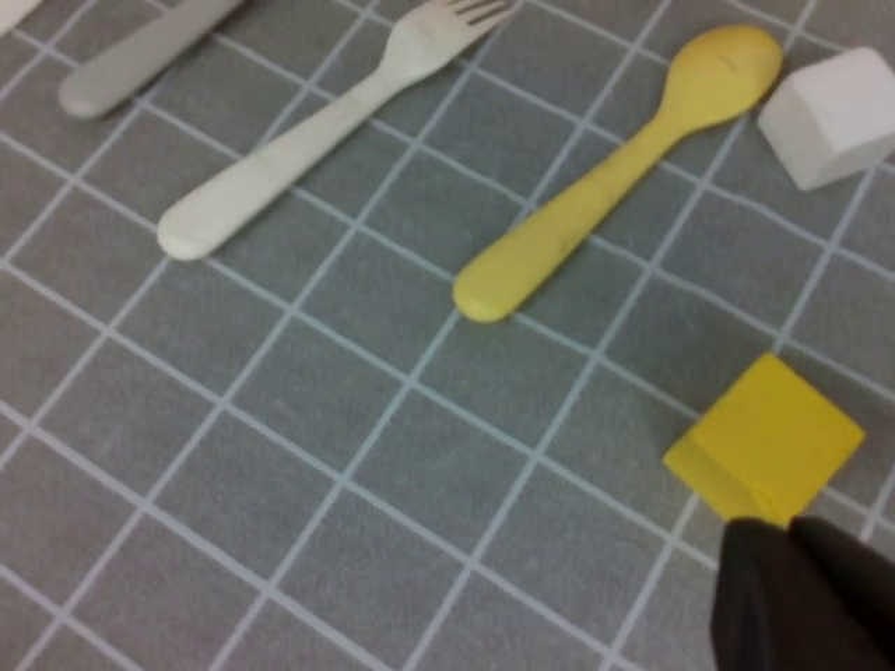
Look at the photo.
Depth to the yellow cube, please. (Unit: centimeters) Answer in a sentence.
I'd estimate 23.4 cm.
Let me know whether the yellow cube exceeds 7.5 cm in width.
No.
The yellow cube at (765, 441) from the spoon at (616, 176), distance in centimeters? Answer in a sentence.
It's about 11.0 cm.
